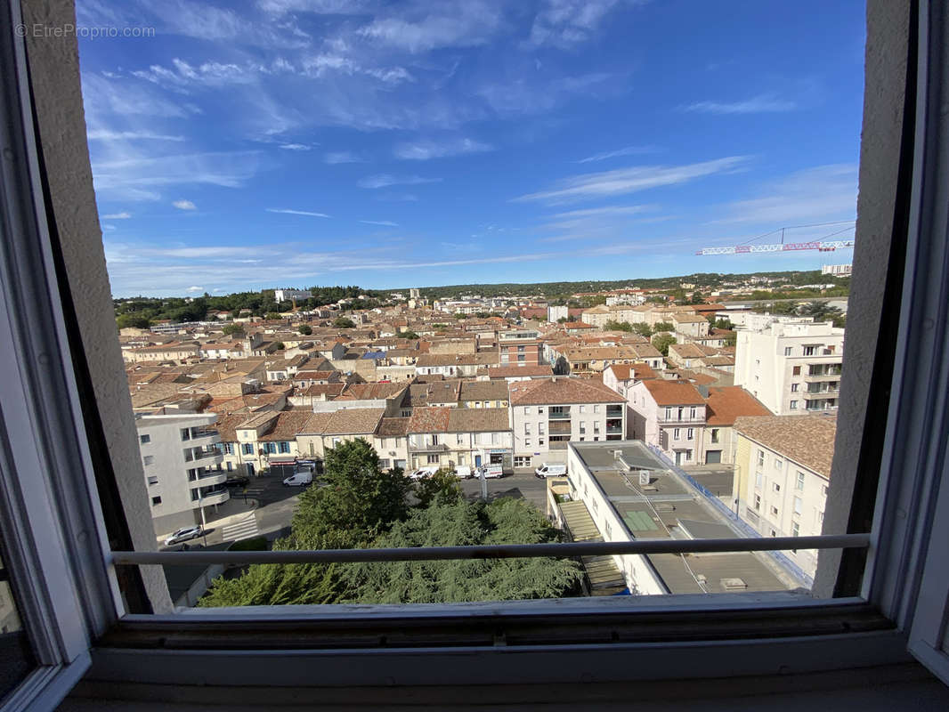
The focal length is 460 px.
the spot at pixel (0, 264) / the horizontal railing bar at (504, 551) distance: 33.3 in
the horizontal railing bar at (504, 551) range from camera: 27.8 in
true distance the spot at pixel (947, 385) to the spot at pixel (923, 556): 10.1 in
distance from camera to the spot at pixel (0, 264): 26.4 in
distance camera to the spot at pixel (77, 283): 29.9 in
